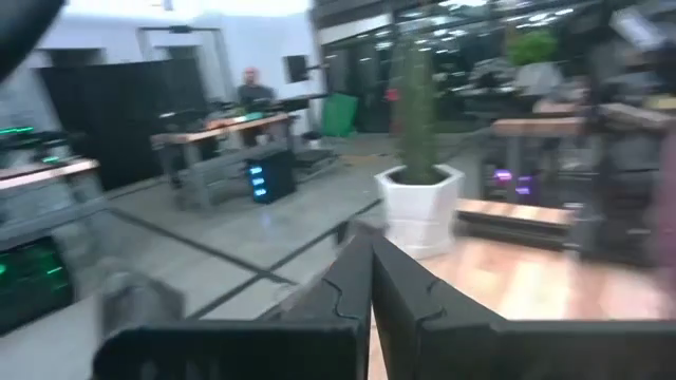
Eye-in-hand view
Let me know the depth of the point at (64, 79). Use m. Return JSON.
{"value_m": 3.44}
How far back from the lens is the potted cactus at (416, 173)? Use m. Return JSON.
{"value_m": 0.59}
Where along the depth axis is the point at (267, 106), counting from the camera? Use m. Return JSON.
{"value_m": 3.92}
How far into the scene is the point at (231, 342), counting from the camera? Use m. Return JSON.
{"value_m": 0.04}
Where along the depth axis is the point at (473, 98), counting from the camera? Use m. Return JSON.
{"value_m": 4.37}
